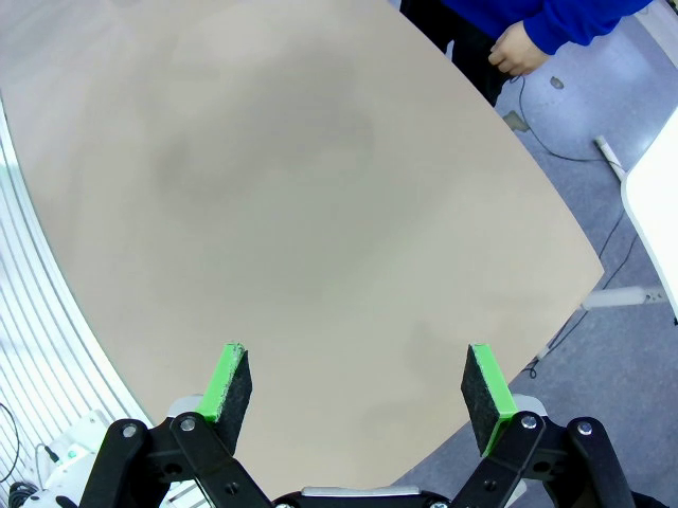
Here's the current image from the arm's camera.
Does the spot at pixel (x=239, y=56) appear closer to the camera than the spot at pixel (x=523, y=47) in this picture? Answer yes or no.
Yes
What's the range from the camera to the spot at pixel (x=38, y=247) in centimetres? Roughly is fine. Reply in plain English.
54cm or so.
Tell me the distance from the viewpoint to the spot at pixel (x=446, y=468). Use centimetres. Roughly is fine. Reply in plain English.
About 133cm.
Camera distance of the spot at pixel (x=416, y=391) in centimetres? Roughly is fine. Reply in plain English.
It's 43cm away.
Estimate, in the real 3D scene, the distance from the spot at pixel (x=523, y=47) to the spot at pixel (x=239, y=56). Use centimetres. Roughly is fine. Reply in plain English.
About 48cm apart.
In this picture, how far from the camera is the spot at pixel (x=319, y=387) in centimetres? Roughly is fine. Reply in plain English.
I'd estimate 42cm.
